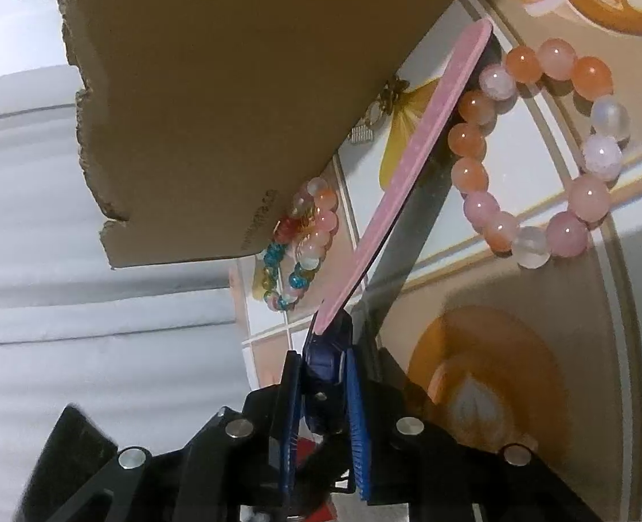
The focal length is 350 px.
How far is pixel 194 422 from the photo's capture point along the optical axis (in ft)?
3.548

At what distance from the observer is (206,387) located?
3.791ft

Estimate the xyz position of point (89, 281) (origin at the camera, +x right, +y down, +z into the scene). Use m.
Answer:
(-0.855, 0.069, 1.102)

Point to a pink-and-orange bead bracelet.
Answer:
[536, 154]

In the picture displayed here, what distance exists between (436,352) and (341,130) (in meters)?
0.092

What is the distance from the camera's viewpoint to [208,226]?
17.7cm

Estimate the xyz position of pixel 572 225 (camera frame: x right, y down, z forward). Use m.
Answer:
(0.054, -0.008, 0.062)

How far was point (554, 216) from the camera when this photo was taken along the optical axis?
0.066 m

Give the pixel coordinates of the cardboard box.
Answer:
(266, 39)

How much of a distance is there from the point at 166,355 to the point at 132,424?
28.3 cm

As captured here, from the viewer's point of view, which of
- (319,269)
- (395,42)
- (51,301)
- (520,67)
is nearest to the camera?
(520,67)

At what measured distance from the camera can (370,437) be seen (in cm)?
7.6

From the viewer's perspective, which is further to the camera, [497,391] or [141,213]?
[141,213]

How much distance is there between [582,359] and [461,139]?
0.208ft

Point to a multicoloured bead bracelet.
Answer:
(301, 252)

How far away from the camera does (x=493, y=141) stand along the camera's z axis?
0.080 meters

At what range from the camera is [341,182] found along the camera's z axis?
15.1 centimetres

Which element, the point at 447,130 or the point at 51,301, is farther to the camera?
the point at 51,301

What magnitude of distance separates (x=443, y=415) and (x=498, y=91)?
0.319 feet

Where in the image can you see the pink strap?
(404, 171)

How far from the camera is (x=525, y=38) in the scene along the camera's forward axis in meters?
0.063
